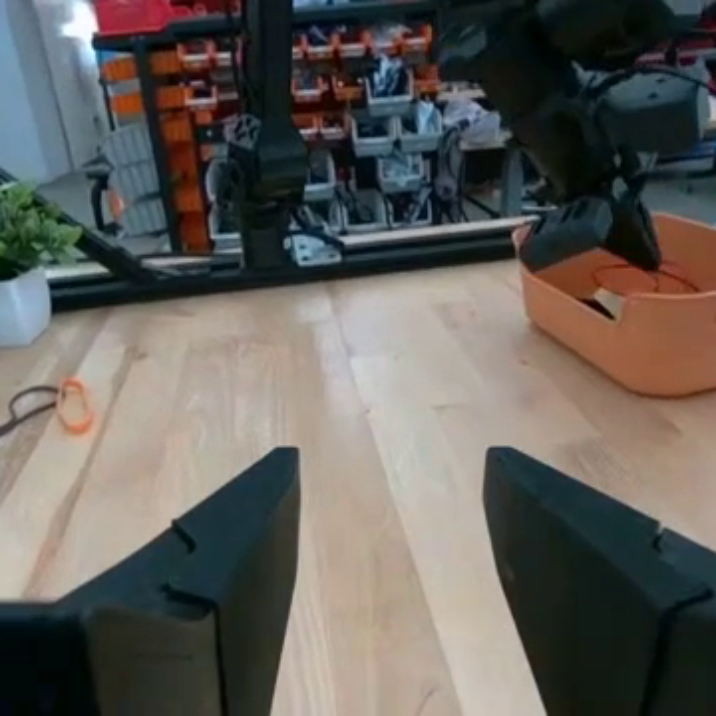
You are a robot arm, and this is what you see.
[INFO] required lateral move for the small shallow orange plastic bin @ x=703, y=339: right
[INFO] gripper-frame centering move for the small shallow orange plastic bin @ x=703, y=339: right 22.5 cm, down 7.3 cm
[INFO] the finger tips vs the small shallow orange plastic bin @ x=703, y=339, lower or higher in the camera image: lower
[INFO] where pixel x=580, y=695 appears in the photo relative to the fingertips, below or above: below
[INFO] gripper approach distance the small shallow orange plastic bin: 28.8 cm
